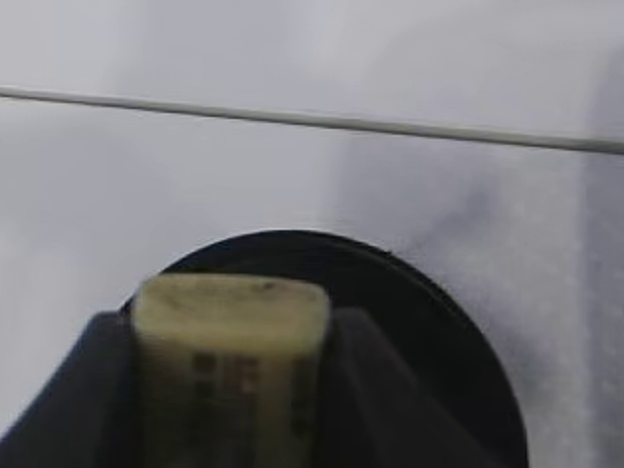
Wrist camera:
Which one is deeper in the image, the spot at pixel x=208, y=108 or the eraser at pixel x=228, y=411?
The spot at pixel x=208, y=108.

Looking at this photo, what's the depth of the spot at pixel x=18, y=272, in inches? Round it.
12 in.

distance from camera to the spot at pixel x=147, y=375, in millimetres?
109 mm.

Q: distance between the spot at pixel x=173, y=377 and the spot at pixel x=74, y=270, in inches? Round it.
8 in.

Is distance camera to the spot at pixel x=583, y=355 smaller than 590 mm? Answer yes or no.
Yes.

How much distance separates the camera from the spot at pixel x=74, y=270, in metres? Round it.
0.30 m.

